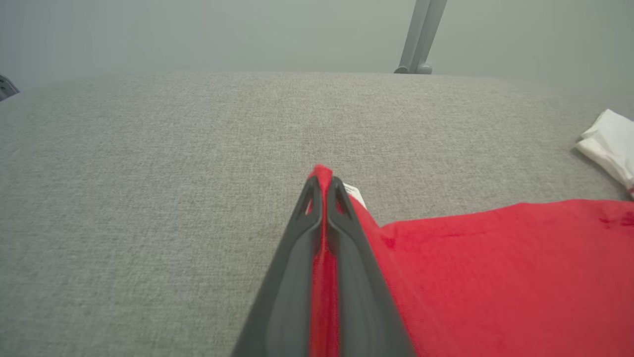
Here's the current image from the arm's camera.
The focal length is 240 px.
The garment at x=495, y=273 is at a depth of 12.1 cm.
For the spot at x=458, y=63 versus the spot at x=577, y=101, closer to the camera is the spot at x=577, y=101.
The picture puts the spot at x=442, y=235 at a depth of 13.5 cm.
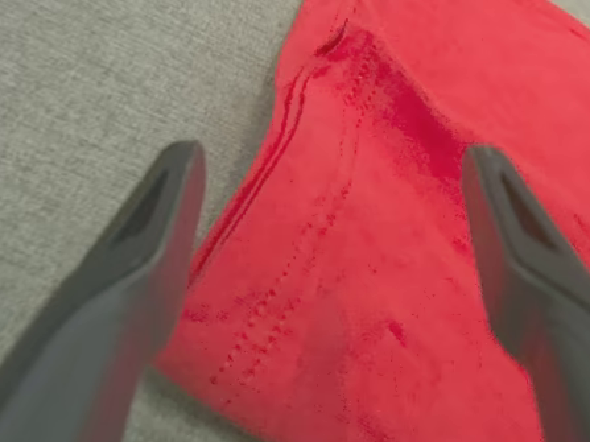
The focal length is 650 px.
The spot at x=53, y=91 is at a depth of 14.6 cm.
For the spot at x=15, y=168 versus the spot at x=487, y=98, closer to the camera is the spot at x=15, y=168.
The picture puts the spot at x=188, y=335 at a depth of 13.1 cm.
